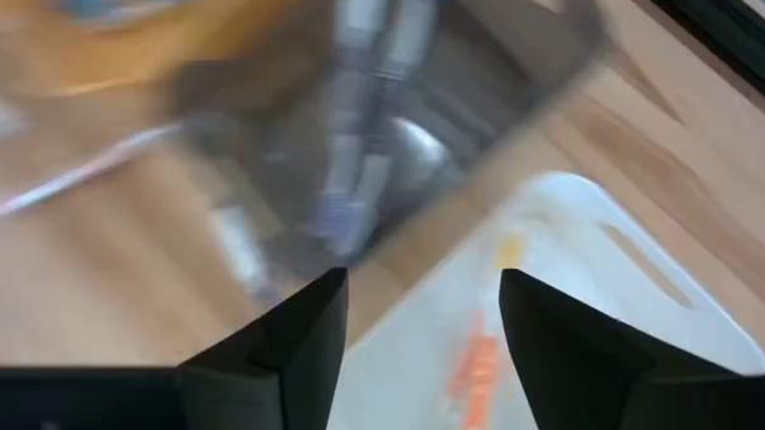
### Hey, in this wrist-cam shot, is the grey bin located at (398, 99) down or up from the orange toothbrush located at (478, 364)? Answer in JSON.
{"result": "up"}

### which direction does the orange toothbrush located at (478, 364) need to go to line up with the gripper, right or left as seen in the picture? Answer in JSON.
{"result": "left"}

